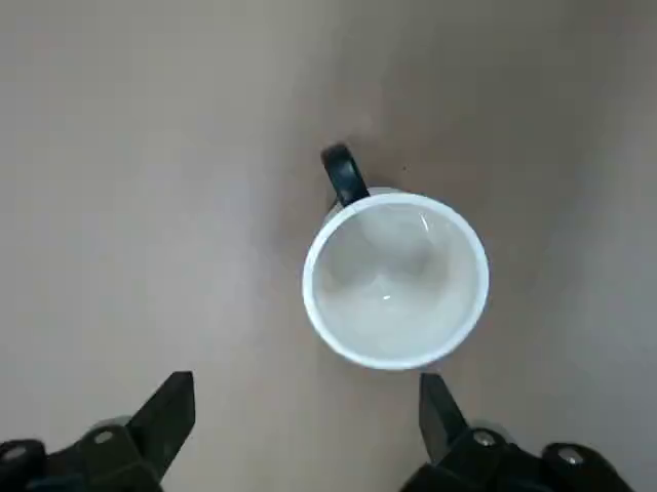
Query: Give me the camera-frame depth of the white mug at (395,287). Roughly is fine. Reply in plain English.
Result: It's about 0.29 m away.
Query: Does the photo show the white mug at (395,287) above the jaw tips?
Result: Yes.
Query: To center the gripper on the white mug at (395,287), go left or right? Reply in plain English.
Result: Right, no doubt.
